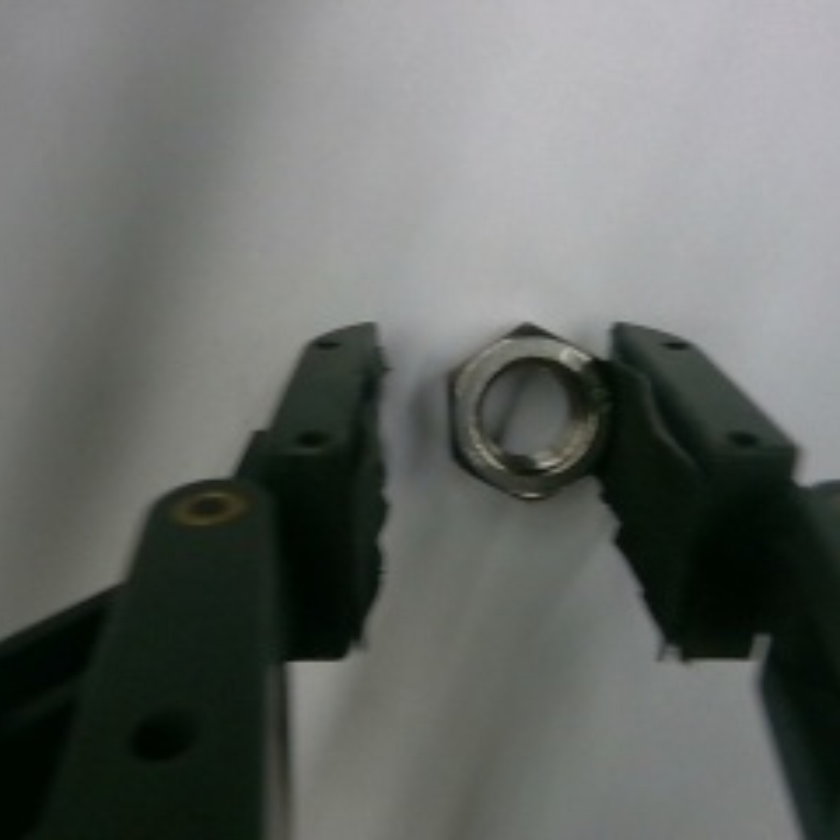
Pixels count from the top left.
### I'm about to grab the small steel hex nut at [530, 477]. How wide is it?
2.1 cm.

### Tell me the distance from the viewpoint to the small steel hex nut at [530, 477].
9.5 cm.

